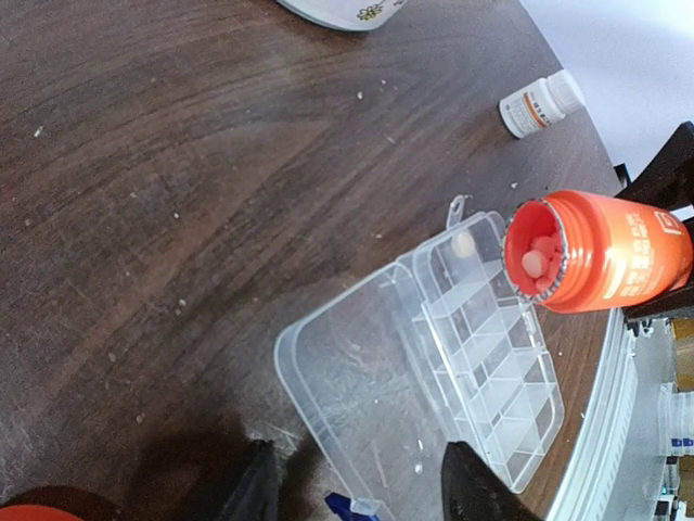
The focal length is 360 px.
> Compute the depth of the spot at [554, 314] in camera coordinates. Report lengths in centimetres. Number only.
22.4
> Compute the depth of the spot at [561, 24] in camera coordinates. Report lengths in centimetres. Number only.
40.2
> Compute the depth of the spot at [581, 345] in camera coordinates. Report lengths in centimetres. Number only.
24.8
